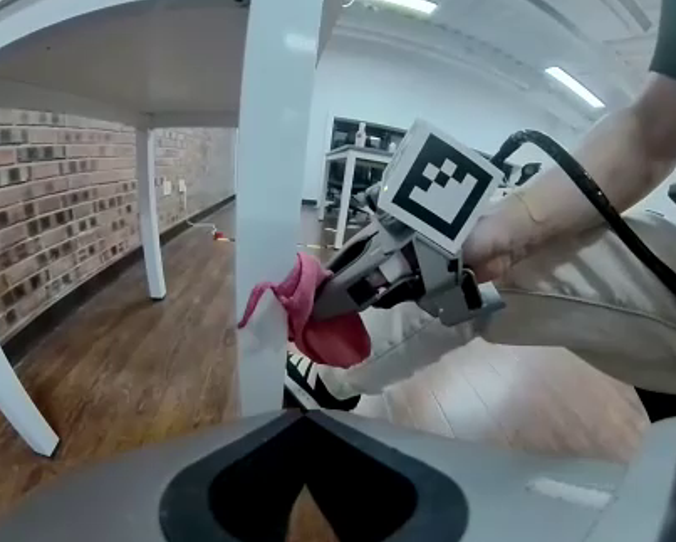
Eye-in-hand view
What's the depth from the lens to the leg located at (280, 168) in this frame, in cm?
16.8 cm
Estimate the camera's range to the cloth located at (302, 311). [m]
0.203 m
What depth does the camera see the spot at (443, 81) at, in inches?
127.5 in
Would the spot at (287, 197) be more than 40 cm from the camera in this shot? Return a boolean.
False
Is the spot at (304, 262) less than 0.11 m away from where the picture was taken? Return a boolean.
False
